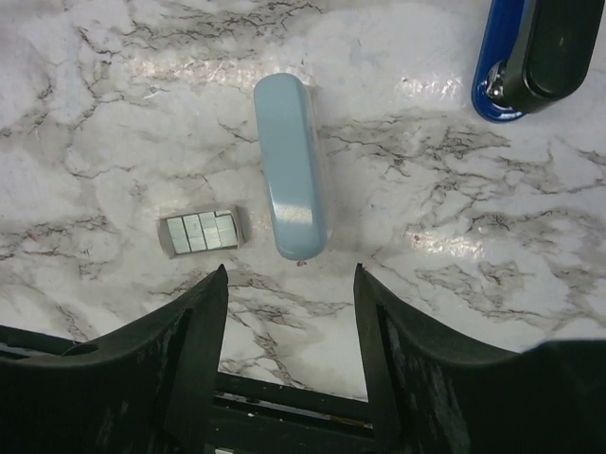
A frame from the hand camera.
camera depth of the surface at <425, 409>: 2.4 in.
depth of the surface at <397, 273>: 10.2 in.
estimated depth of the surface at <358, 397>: 11.5 in.
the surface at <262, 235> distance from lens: 10.5 in.
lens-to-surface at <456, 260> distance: 9.8 in.
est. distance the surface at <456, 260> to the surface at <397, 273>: 1.6 in.
